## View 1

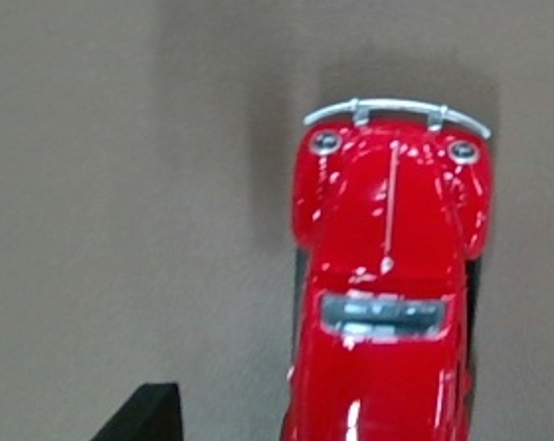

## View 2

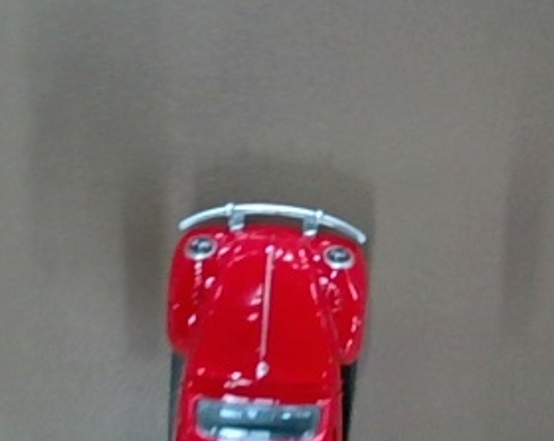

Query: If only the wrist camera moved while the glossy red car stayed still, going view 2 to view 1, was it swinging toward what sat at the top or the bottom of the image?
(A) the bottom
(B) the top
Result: A
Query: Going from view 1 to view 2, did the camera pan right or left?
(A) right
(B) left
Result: A
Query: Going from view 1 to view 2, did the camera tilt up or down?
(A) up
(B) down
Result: A
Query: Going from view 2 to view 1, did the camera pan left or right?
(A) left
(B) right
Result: A
